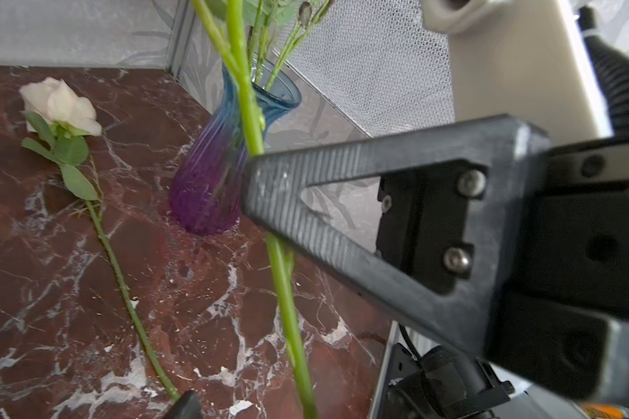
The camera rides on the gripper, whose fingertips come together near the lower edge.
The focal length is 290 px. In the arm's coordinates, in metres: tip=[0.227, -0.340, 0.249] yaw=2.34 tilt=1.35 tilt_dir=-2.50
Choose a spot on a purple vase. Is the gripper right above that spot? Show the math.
Purple vase: pixel (211, 172)
Where the gripper would land: below the picture
Offset right in the picture ≈ -0.044 m
Offset up in the picture ≈ 0.303 m
Picture right, in the arm's axes = (cos(yaw), sin(yaw)) = (cos(2.34), sin(2.34)) = (-0.696, 0.718)
Picture up, in the arm's axes = (-sin(yaw), cos(yaw)) = (-0.718, -0.696)
Move = offset right * picture right + offset up * picture up = -0.044 * (-0.696, 0.718) + 0.303 * (-0.718, -0.696) = (-0.187, -0.242) m
Goal = tip + move = (0.227, -0.340) + (-0.187, -0.242) = (0.040, -0.582) m
Length of the move = sqrt((-0.187)^2 + (-0.242)^2) = 0.306 m
Lined up (within 0.02 m)? 0.306 >= 0.02, so no
